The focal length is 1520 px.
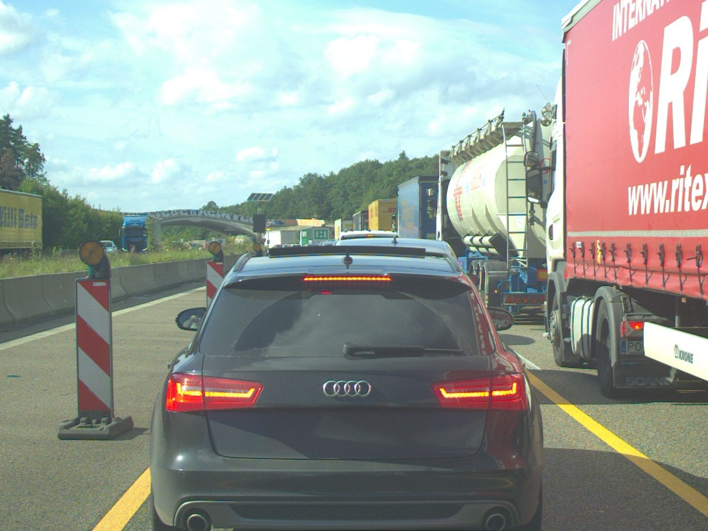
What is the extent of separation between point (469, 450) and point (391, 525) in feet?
1.58

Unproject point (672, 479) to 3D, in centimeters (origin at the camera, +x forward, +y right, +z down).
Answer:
(979, 206, 138)

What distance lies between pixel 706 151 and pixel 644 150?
224 cm

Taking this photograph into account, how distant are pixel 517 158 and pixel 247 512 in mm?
20246

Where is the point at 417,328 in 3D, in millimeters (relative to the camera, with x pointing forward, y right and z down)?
(6614, 278, 275)

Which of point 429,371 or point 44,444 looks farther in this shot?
point 44,444

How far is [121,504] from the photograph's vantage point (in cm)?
885

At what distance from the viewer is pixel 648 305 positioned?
14.2 metres

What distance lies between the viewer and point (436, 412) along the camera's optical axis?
646 centimetres

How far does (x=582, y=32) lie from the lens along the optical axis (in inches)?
656

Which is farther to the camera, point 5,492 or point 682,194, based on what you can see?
point 682,194

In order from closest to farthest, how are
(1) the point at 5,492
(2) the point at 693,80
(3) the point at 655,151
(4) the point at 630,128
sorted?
(1) the point at 5,492
(2) the point at 693,80
(3) the point at 655,151
(4) the point at 630,128

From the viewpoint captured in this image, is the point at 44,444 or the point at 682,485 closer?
the point at 682,485

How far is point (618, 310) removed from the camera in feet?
48.5

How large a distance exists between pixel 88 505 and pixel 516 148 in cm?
1861

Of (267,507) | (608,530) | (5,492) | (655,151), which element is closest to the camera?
(267,507)

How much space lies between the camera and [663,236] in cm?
1222

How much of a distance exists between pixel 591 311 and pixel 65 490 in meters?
8.42

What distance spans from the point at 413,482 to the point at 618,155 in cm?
856

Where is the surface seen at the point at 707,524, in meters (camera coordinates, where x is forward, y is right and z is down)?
(8.27, 1.94, 1.40)

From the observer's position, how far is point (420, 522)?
6.34 meters

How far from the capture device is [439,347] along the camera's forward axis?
6.63 m

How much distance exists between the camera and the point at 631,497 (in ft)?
29.8
